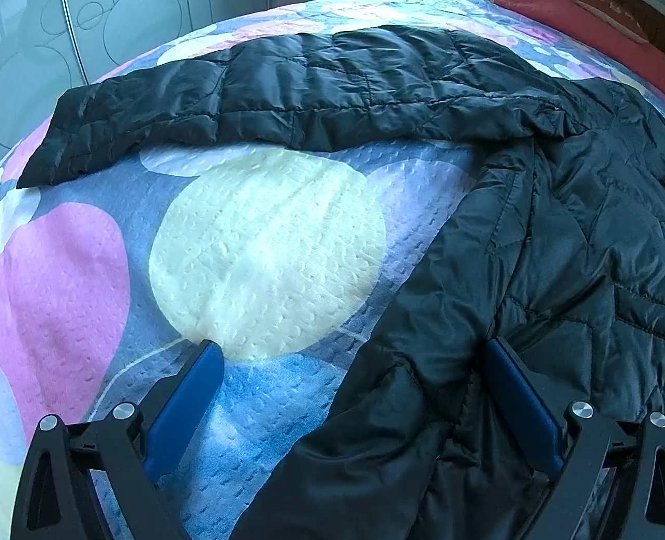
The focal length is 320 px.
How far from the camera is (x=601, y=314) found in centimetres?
9.1

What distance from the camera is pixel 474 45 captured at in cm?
18.5

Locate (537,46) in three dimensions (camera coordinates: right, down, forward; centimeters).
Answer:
(39.1, -43.0, 40.0)

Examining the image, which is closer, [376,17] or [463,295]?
[463,295]

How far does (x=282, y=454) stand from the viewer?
0.09 metres

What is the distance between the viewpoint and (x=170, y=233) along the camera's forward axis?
130mm

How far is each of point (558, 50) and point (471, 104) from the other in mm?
630

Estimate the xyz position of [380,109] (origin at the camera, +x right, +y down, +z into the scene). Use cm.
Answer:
(2.6, -8.8, 15.7)

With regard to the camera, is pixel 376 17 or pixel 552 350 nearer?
pixel 552 350

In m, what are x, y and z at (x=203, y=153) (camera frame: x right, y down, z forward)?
(-0.073, -0.064, 0.159)

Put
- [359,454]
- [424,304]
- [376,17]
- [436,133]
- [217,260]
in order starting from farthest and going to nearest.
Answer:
[376,17]
[436,133]
[217,260]
[424,304]
[359,454]

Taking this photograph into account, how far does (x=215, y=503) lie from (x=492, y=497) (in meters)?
0.08

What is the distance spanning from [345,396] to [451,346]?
3.5 cm

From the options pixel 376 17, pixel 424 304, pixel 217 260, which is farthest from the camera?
pixel 376 17

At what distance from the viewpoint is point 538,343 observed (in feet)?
0.30

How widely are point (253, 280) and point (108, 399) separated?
0.08m

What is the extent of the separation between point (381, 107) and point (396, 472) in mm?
168

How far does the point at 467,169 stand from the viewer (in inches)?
6.03

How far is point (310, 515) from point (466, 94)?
20.7 cm

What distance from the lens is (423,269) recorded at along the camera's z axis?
108mm

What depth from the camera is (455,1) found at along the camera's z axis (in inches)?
23.59

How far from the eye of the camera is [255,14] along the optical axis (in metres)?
0.37

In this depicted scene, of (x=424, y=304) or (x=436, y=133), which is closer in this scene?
(x=424, y=304)
